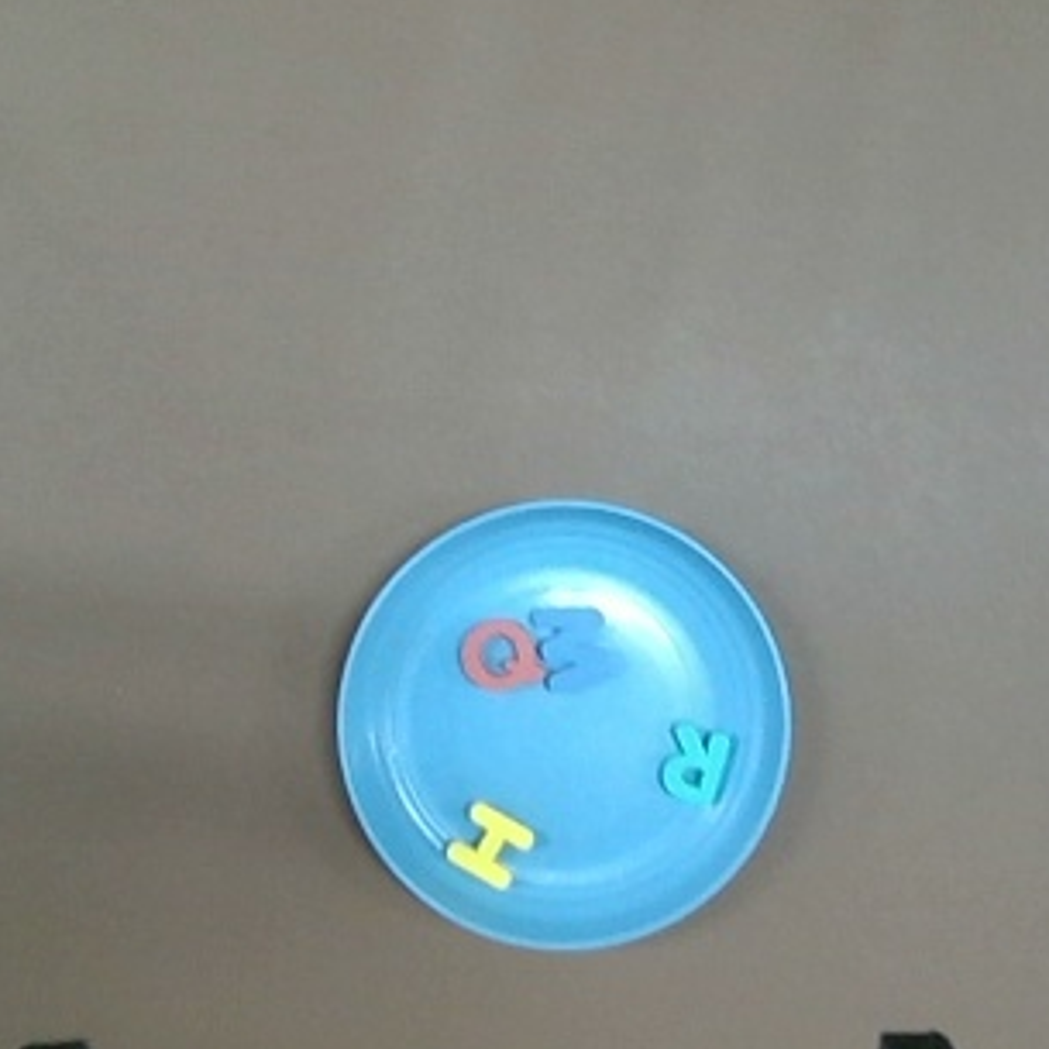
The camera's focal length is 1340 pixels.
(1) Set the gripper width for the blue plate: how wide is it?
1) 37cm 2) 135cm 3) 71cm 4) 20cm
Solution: 4
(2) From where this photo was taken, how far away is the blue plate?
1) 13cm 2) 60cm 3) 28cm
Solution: 2
